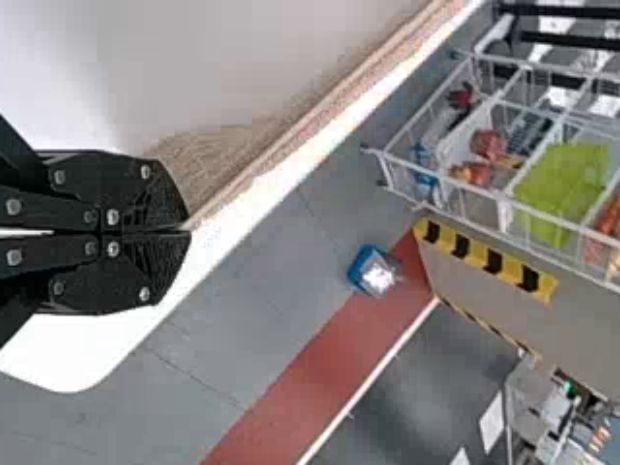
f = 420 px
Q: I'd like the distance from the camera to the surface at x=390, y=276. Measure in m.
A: 2.176 meters.
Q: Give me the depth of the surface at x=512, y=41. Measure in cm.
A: 224.6 centimeters.
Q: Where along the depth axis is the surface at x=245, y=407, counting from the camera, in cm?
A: 205.0 centimeters.
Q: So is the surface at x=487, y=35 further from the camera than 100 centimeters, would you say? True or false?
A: True.
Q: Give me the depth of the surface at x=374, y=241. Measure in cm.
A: 221.0 centimeters.
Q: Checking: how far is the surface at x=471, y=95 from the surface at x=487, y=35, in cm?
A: 44.4 centimeters.
